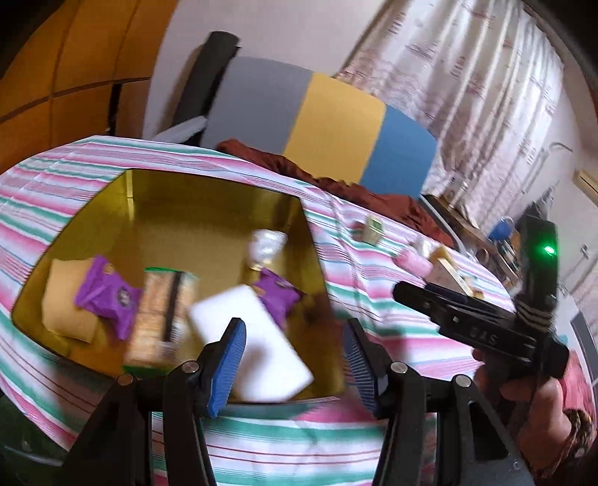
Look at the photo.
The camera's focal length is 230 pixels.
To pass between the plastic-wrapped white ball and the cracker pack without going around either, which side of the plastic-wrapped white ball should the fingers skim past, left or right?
left
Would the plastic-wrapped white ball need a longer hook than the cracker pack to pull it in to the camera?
yes
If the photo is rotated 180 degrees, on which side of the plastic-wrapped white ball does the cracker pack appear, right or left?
right
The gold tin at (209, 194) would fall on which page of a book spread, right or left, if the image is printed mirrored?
right
